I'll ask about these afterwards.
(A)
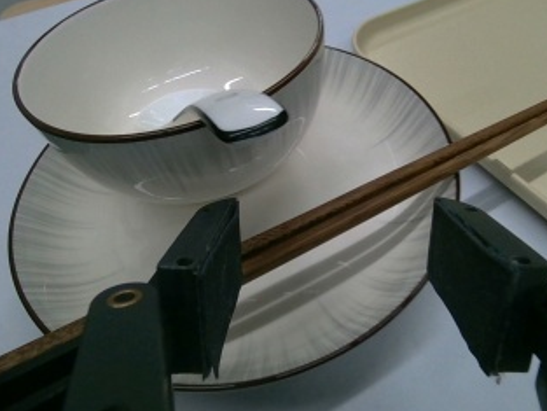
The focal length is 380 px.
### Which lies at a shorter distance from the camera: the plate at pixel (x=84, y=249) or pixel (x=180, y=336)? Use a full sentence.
Between the plate at pixel (x=84, y=249) and pixel (x=180, y=336), the one that comes first in depth is pixel (x=180, y=336).

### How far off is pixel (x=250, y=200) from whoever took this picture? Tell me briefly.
Pixel (x=250, y=200) sits 0.180 metres from the camera.

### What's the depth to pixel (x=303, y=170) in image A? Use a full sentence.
Looking through the camera, pixel (x=303, y=170) in image A is about 0.186 metres away.

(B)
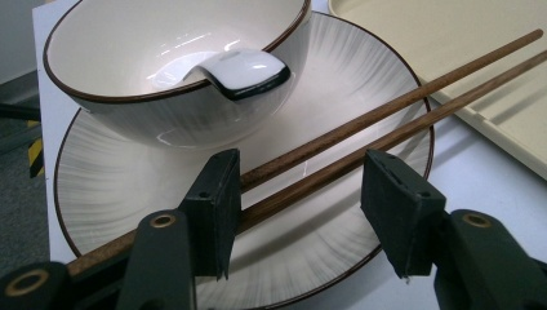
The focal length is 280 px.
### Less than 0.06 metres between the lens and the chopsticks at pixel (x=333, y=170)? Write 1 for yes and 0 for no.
0

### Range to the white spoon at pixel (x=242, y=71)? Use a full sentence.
The z-distance from the camera to the white spoon at pixel (x=242, y=71) is 0.069 metres.

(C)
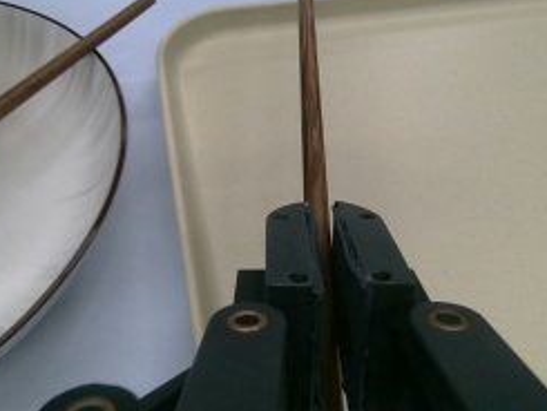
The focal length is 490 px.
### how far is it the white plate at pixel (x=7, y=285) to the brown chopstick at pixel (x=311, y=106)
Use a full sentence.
The straight-line distance between the white plate at pixel (x=7, y=285) and the brown chopstick at pixel (x=311, y=106) is 0.104 metres.

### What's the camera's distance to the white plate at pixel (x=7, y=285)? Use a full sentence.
The estimated depth of the white plate at pixel (x=7, y=285) from the camera is 0.144 metres.

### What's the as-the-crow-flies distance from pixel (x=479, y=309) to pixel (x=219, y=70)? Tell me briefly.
Between pixel (x=479, y=309) and pixel (x=219, y=70), the distance is 0.144 metres.

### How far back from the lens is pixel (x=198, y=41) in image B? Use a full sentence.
Measured from the camera, pixel (x=198, y=41) in image B is 0.168 metres away.

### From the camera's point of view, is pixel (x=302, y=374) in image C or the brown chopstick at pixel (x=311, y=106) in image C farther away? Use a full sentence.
Of the pair the brown chopstick at pixel (x=311, y=106) in image C and pixel (x=302, y=374) in image C, the one farther out is the brown chopstick at pixel (x=311, y=106) in image C.

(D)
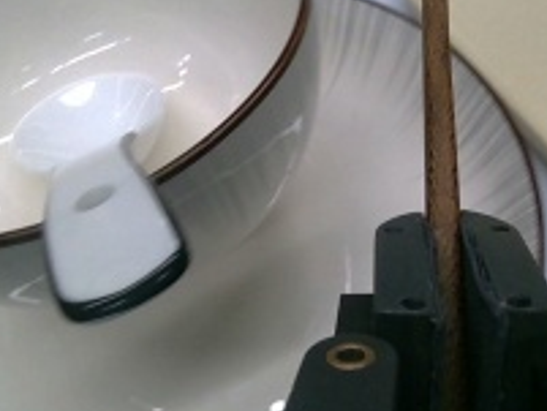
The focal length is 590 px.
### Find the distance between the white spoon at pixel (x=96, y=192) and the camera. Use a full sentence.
The z-distance from the camera to the white spoon at pixel (x=96, y=192) is 0.093 metres.

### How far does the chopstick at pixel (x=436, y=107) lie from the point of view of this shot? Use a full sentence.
The estimated depth of the chopstick at pixel (x=436, y=107) from the camera is 0.112 metres.

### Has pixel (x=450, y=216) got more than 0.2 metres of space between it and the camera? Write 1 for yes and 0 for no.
0

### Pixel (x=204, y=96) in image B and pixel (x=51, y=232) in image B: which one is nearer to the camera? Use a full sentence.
The nearer to the camera, of pixel (x=204, y=96) in image B and pixel (x=51, y=232) in image B, is pixel (x=204, y=96) in image B.

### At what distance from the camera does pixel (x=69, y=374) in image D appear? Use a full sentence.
The image puts pixel (x=69, y=374) in image D at a depth of 0.166 metres.

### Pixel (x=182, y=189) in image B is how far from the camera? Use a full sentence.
The distance from the camera to pixel (x=182, y=189) in image B is 0.148 metres.

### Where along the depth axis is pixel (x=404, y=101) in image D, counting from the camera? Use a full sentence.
The distance between the lens and pixel (x=404, y=101) in image D is 0.181 metres.

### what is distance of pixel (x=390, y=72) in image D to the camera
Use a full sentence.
The camera is separated from pixel (x=390, y=72) in image D by 0.183 metres.

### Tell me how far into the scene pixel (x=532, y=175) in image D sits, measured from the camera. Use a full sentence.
The camera is separated from pixel (x=532, y=175) in image D by 0.139 metres.

